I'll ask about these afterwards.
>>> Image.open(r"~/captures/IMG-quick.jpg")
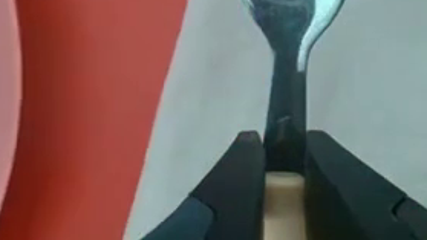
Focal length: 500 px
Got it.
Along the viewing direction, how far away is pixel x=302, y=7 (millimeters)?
about 104 millimetres
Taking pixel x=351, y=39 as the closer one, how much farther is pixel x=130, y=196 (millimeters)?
about 30 millimetres
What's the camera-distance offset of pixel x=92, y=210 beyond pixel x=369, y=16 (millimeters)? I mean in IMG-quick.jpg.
about 37 millimetres
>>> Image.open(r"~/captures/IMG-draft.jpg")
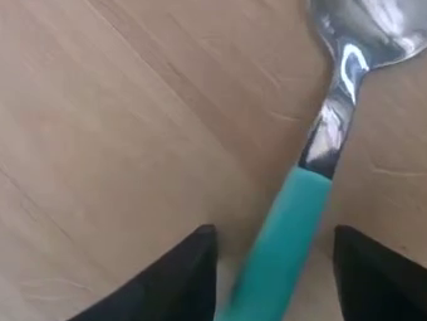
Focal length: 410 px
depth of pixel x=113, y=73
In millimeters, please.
about 98 millimetres
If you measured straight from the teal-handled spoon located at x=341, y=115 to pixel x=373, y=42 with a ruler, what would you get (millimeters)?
about 17 millimetres
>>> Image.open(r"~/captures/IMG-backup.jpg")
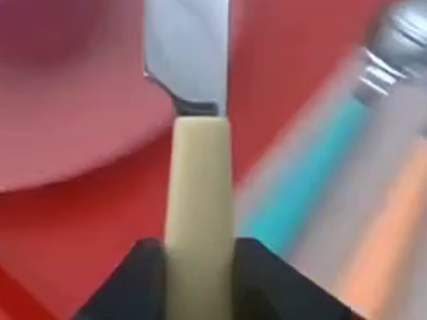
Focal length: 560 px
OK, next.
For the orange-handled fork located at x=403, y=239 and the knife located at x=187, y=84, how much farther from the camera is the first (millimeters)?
about 124 millimetres
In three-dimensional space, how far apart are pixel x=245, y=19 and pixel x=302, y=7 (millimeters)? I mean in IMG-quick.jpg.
about 59 millimetres
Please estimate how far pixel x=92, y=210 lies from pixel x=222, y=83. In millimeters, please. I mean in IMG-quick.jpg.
about 68 millimetres
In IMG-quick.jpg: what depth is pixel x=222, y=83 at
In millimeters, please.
about 163 millimetres
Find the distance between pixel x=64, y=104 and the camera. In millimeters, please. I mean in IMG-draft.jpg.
about 100 millimetres
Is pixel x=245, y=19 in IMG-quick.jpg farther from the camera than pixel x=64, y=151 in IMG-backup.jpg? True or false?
false
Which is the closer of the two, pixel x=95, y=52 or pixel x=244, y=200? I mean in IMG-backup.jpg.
pixel x=244, y=200
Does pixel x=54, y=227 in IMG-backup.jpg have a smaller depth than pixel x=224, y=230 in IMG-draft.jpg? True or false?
false
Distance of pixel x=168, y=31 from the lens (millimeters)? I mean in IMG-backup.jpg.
about 112 millimetres
